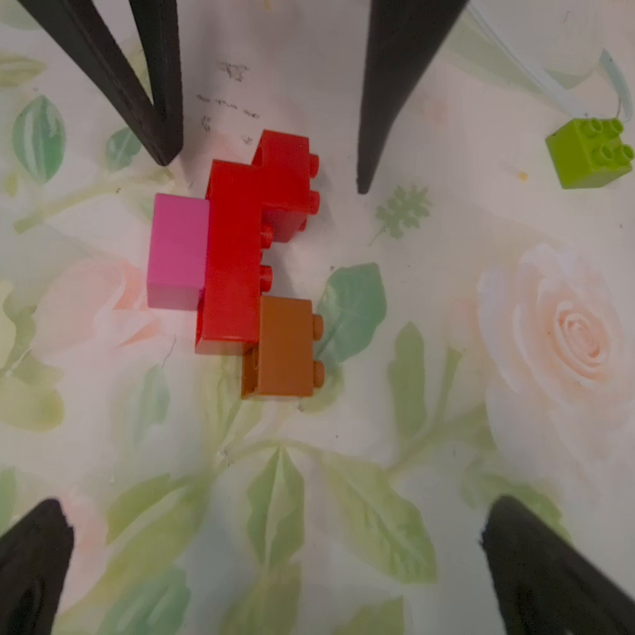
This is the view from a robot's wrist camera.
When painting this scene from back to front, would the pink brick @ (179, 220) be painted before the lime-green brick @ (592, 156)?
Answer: No.
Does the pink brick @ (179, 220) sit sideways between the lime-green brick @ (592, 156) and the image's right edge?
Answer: No.
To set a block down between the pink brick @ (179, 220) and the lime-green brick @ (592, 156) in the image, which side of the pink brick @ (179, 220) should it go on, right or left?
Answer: Right.
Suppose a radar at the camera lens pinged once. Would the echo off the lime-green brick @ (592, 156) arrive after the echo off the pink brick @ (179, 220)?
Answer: Yes.
